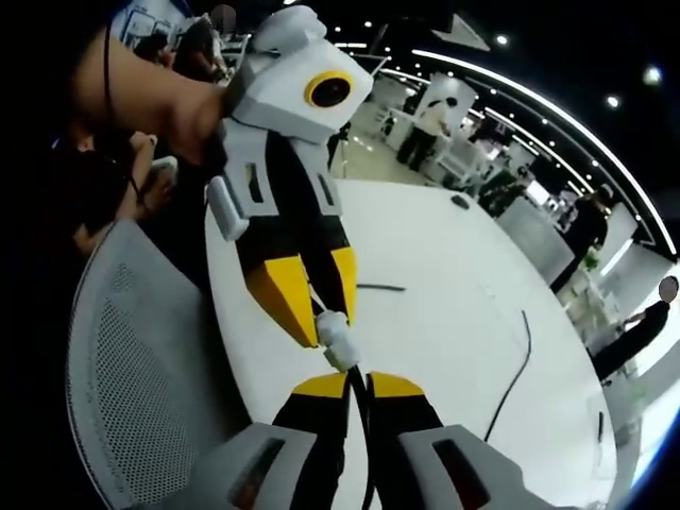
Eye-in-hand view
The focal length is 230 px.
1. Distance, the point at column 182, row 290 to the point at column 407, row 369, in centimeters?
34.8 centimeters
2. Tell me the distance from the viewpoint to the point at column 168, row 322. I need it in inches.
7.7 inches
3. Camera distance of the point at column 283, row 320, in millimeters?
102 millimeters
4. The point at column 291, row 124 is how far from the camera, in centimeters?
10.6 centimeters
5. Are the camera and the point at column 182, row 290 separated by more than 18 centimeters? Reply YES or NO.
YES
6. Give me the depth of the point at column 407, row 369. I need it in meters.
0.310 meters
